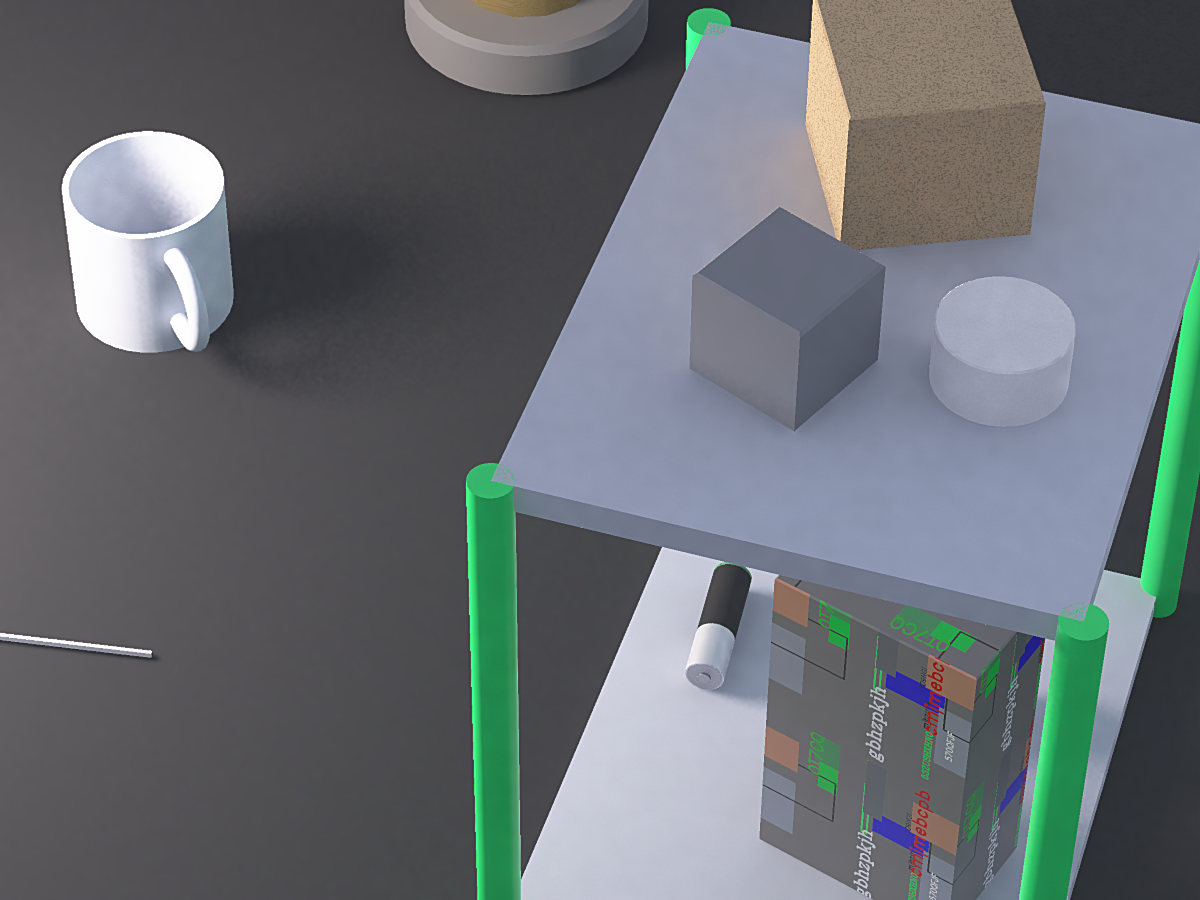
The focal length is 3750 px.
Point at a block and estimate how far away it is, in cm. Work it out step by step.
Pixel: (786, 317)
Edges: (737, 396), (832, 237)
Apparent size = sqrt((832 - 737)^2 + (396 - 237)^2) = 185 px
Real size ≈ 7.1 cm
Depth = focal length * real size / apparent size = 3750 * 7.1 / 185 = 143.9 cm
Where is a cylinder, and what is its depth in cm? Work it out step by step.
Pixel: (1002, 351)
Edges: (994, 425), (1009, 277)
Apparent size = sqrt((1009 - 994)^2 + (425 - 277)^2) = 149 px
Real size ≈ 6.0 cm
Depth = focal length * real size / apparent size = 3750 * 6.0 / 149 = 151.0 cm
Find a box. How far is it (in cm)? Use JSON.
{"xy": [895, 742], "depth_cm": 155.8}
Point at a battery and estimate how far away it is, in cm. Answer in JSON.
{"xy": [718, 626], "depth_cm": 172.4}
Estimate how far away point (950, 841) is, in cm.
157.7
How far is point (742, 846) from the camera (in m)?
1.658
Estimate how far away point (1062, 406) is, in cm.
145.5
